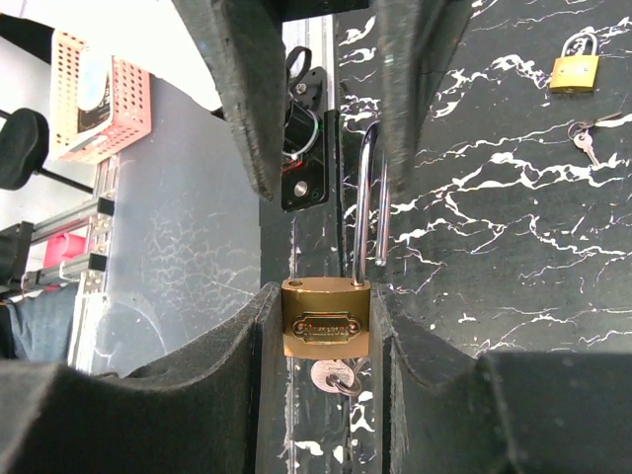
From this vantage point, how far off is the padlock at <326, 319>, in millimeters? The depth is 144 millimetres.
depth check: the spot at <77, 60> vs the spot at <96, 284>, which is farther Probably the spot at <77, 60>.
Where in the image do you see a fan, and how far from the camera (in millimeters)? I don't see any fan in this image.
